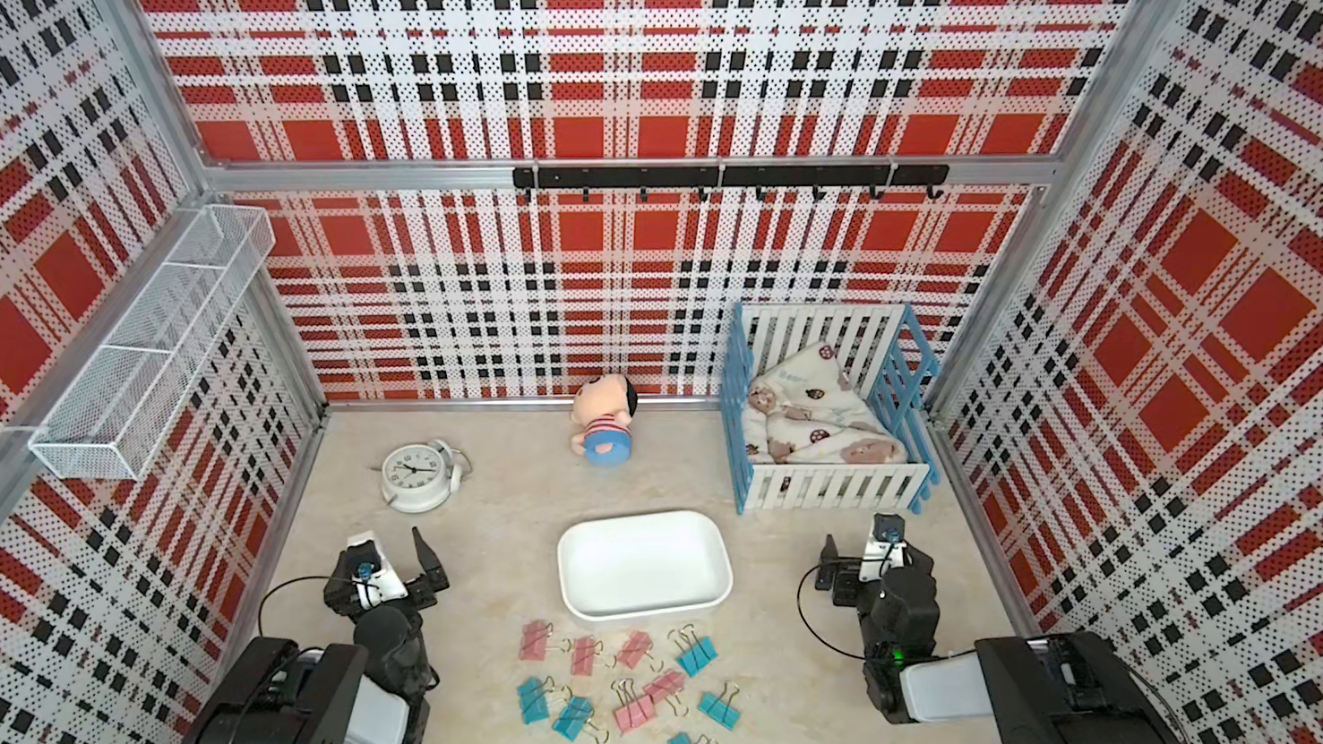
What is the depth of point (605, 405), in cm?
112.8
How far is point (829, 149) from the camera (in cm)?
91.3
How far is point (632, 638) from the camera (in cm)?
93.4
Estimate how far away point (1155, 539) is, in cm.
79.2
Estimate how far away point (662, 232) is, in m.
1.02
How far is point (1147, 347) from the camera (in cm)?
79.7
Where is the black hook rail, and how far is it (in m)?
(525, 179), 0.899 m
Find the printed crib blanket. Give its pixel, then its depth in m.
(807, 408), 1.191 m
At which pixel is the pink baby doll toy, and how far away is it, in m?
(605, 404), 1.131 m
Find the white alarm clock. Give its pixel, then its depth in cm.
(417, 478), 107.3 cm
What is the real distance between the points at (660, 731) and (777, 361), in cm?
67.0
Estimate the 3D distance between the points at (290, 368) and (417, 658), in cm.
67.6
